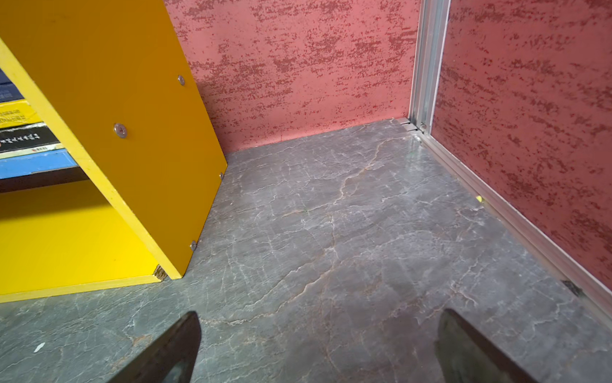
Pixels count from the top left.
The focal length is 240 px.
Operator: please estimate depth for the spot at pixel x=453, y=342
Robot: It's about 0.080 metres away.
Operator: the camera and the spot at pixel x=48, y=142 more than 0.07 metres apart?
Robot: Yes
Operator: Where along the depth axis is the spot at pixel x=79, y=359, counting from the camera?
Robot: 0.211 metres or so.
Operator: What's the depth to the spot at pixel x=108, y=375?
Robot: About 0.198 metres from the camera.
